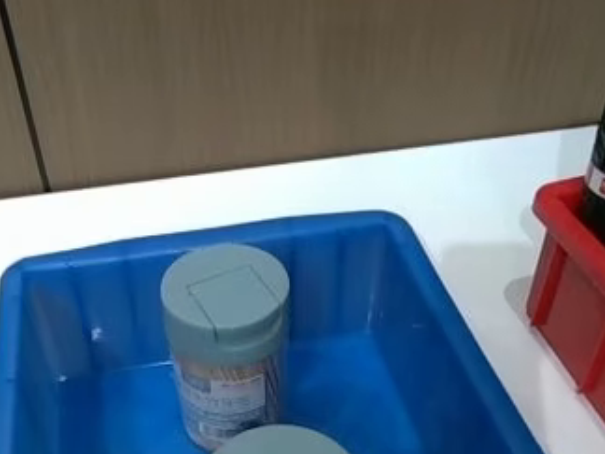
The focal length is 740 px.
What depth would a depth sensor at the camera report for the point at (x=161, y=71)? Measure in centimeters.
45.0
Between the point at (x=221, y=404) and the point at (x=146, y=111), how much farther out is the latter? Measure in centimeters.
18.4
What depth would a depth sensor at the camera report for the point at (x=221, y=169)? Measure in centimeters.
50.2
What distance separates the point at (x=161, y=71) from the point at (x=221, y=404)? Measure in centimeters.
24.3
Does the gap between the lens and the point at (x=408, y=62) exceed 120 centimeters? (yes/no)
no
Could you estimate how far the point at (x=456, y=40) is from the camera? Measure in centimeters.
49.1
